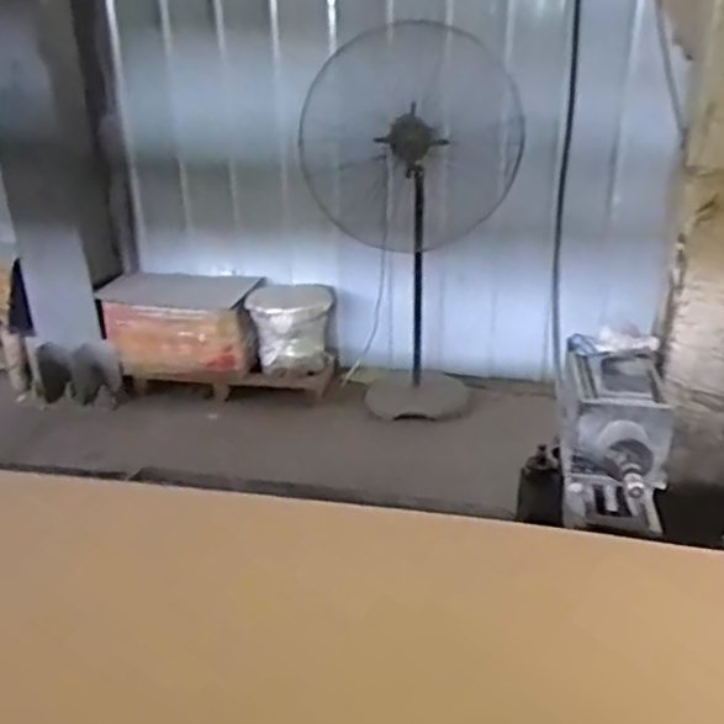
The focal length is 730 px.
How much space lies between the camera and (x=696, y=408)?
131.2 cm

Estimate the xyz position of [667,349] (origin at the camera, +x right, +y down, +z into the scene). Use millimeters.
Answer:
(540, -21, 1286)

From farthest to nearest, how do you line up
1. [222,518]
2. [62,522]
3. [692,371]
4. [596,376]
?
[692,371] → [596,376] → [222,518] → [62,522]

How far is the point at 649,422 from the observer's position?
108.7 cm

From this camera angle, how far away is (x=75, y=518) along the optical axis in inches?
33.27

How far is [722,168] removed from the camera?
3.780ft

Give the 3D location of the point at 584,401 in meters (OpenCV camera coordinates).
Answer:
(0.343, 0.061, 1.127)

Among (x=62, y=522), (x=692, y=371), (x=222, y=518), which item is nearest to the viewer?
(x=62, y=522)

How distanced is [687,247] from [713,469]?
16.60 inches

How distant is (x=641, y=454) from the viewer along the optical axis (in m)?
1.044

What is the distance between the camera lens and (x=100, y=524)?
874mm

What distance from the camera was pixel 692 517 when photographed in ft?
4.453

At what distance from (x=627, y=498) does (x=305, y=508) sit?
19.95 inches

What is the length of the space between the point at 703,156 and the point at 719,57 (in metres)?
0.143

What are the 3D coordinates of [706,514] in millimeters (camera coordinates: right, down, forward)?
(641, 285, 1351)

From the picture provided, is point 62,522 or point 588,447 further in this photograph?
point 588,447

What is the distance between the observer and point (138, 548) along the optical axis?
909 millimetres

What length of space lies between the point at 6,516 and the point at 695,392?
1113mm

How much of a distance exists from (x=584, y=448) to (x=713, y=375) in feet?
1.072

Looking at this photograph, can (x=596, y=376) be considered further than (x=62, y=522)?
Yes

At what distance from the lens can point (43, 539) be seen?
2.626 feet

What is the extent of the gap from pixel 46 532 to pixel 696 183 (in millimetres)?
1068

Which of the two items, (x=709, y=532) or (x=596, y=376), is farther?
(x=709, y=532)
